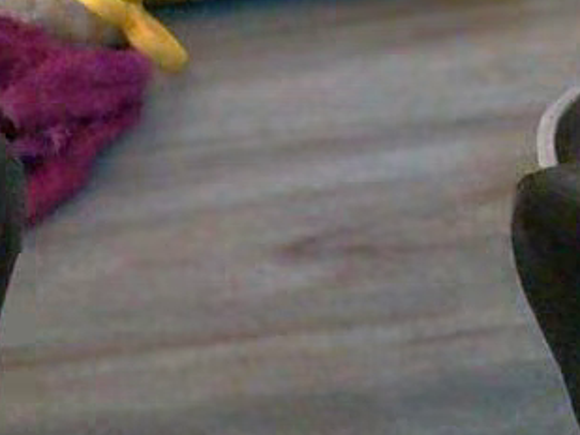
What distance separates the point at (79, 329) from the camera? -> Looks like 21.8cm.
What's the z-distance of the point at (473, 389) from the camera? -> Approximately 19.5cm.
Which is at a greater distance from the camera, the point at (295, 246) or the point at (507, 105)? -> The point at (507, 105).
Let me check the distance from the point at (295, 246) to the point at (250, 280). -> They're about 2.1cm apart.
